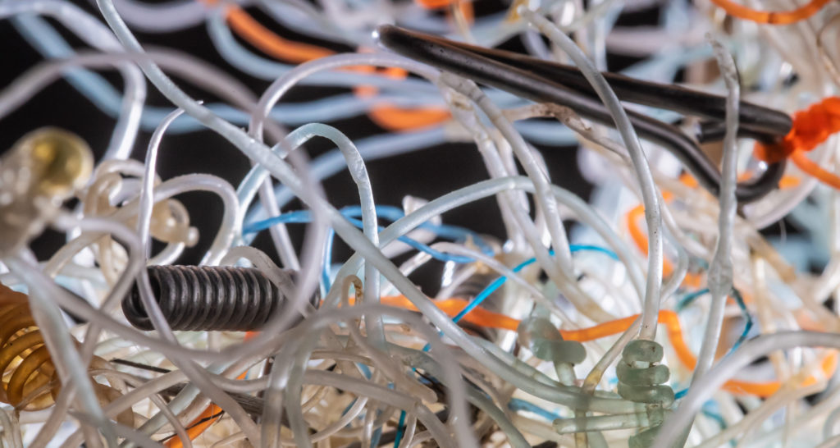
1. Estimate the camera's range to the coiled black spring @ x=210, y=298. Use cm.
approximately 5.2 centimeters
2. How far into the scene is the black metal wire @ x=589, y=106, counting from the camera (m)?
approximately 0.058 meters
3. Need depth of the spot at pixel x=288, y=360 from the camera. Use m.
approximately 0.048 meters
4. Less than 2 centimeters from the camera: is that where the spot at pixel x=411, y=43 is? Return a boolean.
false
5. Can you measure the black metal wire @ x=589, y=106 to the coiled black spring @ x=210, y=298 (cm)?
approximately 2.1 centimeters
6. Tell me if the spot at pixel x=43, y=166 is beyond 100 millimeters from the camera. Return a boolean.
false
